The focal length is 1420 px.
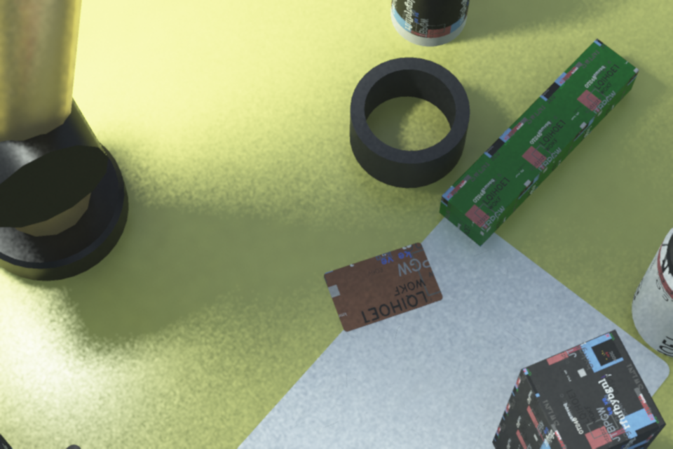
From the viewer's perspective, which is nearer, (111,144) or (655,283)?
(655,283)

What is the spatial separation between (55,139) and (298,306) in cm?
26.1

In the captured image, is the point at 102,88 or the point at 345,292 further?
the point at 102,88

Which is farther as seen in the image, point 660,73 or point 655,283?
point 660,73

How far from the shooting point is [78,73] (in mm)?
1245

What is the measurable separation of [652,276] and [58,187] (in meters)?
0.451

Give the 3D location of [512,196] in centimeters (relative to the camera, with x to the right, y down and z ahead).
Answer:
(14.4, -2.3, 115.9)

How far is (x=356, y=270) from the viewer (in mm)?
1171

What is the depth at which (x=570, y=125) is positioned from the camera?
1185 mm

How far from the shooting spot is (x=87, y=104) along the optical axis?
123.3 centimetres

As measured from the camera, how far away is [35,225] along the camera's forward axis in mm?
1127

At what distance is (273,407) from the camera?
3.696 ft

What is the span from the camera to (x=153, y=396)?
113.0 centimetres

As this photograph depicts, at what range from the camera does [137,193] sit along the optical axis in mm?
1200

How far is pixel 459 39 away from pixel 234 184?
0.791 ft

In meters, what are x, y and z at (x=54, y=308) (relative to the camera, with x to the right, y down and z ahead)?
(-0.230, 0.068, 1.159)

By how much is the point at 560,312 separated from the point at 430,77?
22.4 cm

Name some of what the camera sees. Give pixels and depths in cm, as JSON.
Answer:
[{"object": "box", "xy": [538, 142], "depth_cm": 117.9}]
